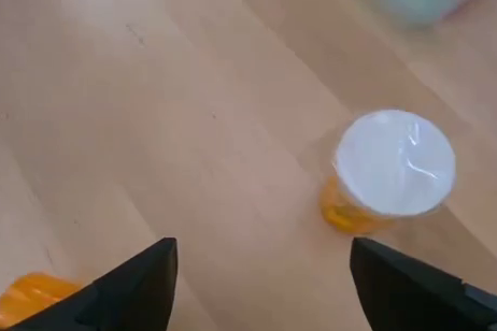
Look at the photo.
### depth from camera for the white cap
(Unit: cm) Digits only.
13.6

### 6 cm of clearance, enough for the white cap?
Yes

